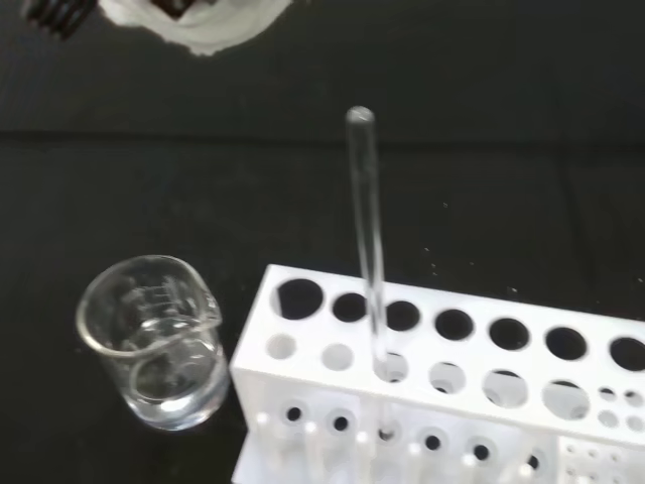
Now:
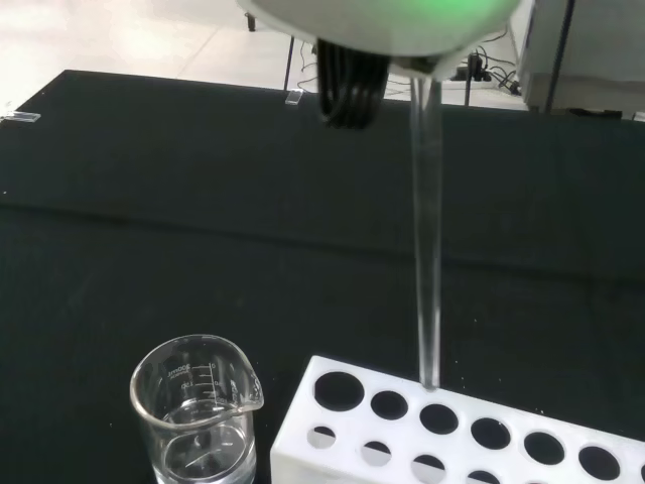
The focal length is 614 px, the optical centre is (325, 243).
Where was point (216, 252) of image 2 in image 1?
[167, 161]
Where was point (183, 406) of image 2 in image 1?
[144, 327]
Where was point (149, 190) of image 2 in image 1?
[88, 99]
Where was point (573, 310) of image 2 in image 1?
[543, 183]
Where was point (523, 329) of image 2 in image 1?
[492, 208]
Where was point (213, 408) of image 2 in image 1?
[175, 326]
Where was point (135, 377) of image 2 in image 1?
[81, 310]
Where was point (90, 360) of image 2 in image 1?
[47, 288]
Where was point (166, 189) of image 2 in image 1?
[107, 96]
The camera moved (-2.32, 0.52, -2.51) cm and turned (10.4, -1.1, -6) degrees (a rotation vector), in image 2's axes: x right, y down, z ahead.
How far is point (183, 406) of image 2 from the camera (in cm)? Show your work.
In image 1: (144, 327)
Lens distortion: small
With the camera's turn undone = (144, 327) rotated by (-10.4, 1.1, 6) degrees = (136, 424)
Disparity in x = 136 − 183 = -47 px
Pixels from centre = 136 − 325 = -189 px
Depth = (focal length × move right − pixels from centre × move ahead) / disparity = (614 × (-2.32) − (-189) × (-2.51)) / (-47) = (-1424.48 − 474.39) / (-47) = -1898.87 / (-47) = 40.4 cm
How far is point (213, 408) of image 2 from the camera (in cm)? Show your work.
In image 1: (175, 326)
Lens distortion: small
With the camera's turn undone = (175, 326) rotated by (-10.4, 1.1, 6) degrees = (168, 426)
Disparity in x = 168 − 213 = -45 px
Pixels from centre = 168 − 325 = -157 px
Depth = (focal length × move right − pixels from centre × move ahead) / disparity = (614 × (-2.32) − (-157) × (-2.51)) / (-45) = (-1424.48 − 394.07) / (-45) = -1818.55 / (-45) = 40.4 cm
